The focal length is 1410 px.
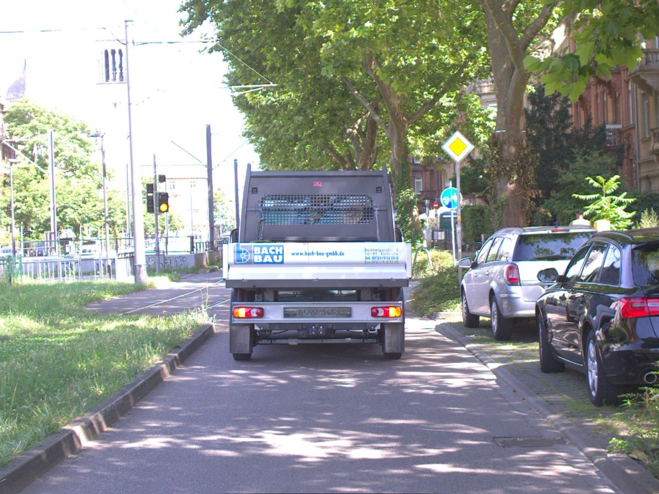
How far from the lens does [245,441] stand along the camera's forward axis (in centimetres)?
1056

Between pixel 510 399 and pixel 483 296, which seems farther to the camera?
pixel 483 296

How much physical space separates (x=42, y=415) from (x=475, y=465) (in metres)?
3.80

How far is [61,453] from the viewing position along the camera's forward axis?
9.20 m

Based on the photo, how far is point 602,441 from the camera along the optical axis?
1021 cm

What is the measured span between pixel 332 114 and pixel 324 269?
3848 cm

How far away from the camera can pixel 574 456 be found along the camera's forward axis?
979 centimetres

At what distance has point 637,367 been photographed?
35.9ft

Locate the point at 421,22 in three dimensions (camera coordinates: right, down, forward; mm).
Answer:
(1871, -4521, 28645)

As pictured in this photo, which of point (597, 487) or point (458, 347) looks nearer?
point (597, 487)

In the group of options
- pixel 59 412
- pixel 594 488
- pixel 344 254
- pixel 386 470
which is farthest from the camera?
pixel 344 254

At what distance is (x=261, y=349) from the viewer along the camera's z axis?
15967 millimetres

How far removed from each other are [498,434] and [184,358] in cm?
598

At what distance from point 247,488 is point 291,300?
29.6 ft

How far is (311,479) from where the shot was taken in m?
8.91

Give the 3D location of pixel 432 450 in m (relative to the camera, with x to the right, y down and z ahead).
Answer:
(0.74, 1.45, 10.12)

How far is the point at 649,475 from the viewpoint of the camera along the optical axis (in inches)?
322

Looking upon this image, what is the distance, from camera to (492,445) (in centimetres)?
1037

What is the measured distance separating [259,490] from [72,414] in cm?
321

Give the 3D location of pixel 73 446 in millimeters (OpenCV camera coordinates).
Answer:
(-1730, 1333, 9514)

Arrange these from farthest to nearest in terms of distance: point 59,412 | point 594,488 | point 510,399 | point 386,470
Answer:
point 510,399, point 59,412, point 386,470, point 594,488

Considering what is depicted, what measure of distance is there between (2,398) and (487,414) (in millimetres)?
4332

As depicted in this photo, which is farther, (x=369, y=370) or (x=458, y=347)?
(x=458, y=347)
